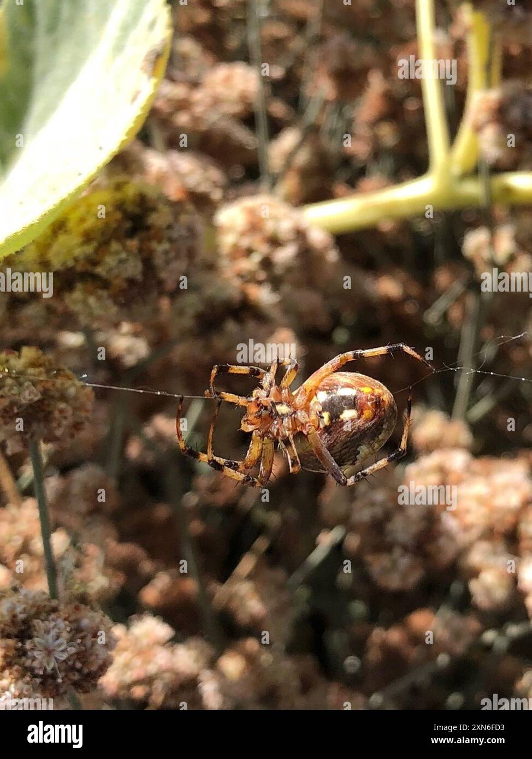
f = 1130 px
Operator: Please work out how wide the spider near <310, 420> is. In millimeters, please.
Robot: About 12 millimeters
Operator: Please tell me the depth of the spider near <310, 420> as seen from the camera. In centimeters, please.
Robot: About 12.5 centimeters
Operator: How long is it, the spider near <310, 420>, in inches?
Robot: About 1.0 inches
